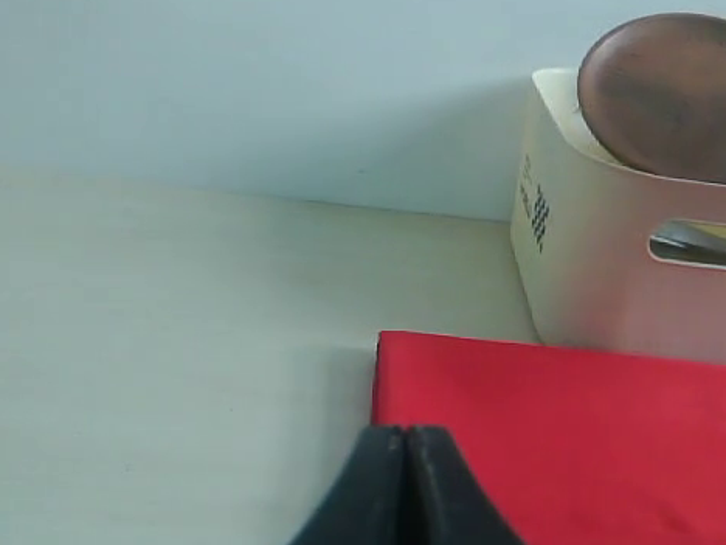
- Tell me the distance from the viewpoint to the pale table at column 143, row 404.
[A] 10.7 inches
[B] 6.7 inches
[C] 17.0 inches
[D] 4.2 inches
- C
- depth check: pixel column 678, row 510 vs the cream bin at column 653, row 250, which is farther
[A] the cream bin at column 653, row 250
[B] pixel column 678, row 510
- A
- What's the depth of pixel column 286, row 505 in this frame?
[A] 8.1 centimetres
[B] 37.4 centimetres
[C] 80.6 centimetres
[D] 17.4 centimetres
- B
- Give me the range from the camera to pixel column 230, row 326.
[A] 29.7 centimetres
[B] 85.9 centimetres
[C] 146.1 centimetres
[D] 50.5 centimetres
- D
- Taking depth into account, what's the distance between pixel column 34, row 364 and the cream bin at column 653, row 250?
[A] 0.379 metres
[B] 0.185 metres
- A
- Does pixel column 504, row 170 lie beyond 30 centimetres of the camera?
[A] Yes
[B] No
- A
